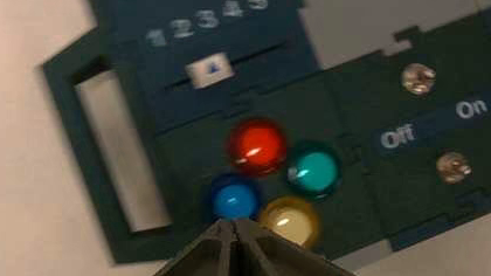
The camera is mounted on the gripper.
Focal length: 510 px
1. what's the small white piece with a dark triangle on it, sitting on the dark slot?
a slider marker
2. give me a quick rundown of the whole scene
A dark green and blue panel sits on a pale surface, with a cluster of red, green, blue and yellow round buttons in the middle. Above them is a slot with a white marker and the numbers 2, 3 and 4 visible, and at the right are Off and On labels near two shiny metal parts. Dark gripper fingers poke in at the bottom edge.
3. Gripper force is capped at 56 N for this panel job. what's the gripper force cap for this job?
The gripper force cap is 56 N.
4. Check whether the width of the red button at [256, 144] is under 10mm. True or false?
False
